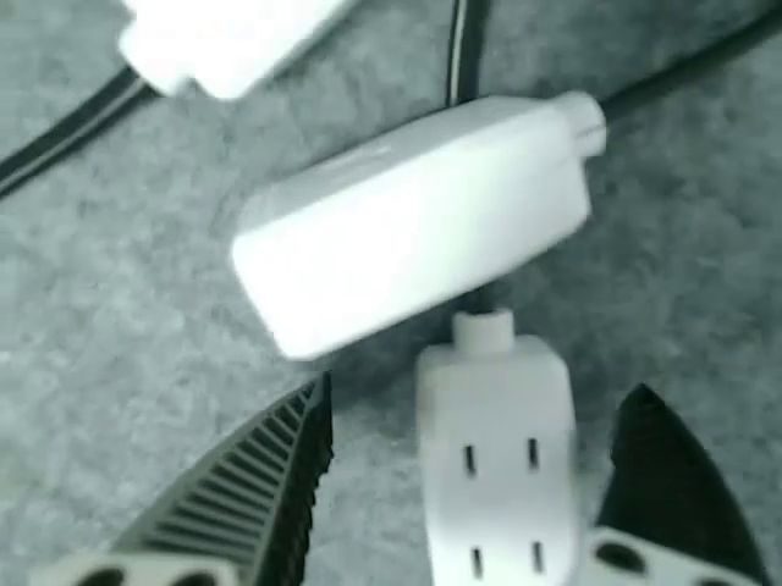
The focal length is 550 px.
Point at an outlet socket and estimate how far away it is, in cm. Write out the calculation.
Pixel: (495, 453)
Endpoints: (419, 455), (574, 444)
Span in the image = sqrt((574 - 419)^2 + (455 - 444)^2) = 155 px
Real span ≈ 3.2 cm
Distance = focal length * real span / span in the image = 550 * 3.2 / 155 = 11.4 cm
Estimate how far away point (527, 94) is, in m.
0.111
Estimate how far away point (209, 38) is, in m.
0.093
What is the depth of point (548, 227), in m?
0.087
